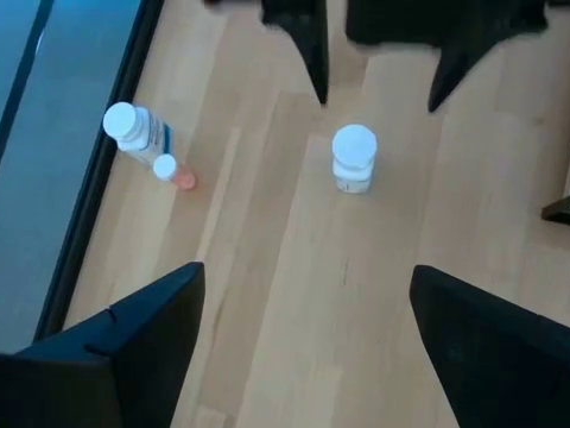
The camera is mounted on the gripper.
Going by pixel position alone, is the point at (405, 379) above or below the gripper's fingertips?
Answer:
Below
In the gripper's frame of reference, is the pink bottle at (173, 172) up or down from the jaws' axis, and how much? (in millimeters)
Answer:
39 millimeters down
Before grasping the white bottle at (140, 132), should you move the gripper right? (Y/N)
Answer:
N
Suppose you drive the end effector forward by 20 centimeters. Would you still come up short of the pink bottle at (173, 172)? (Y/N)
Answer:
Y
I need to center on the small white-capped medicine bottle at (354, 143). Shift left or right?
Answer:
Right
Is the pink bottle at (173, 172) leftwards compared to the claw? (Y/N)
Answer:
Y
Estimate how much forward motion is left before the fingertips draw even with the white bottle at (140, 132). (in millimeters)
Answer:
~322 millimeters
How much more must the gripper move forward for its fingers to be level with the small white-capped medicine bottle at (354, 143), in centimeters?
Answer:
~25 centimeters
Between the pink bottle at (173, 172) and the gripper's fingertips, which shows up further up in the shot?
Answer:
The pink bottle at (173, 172)
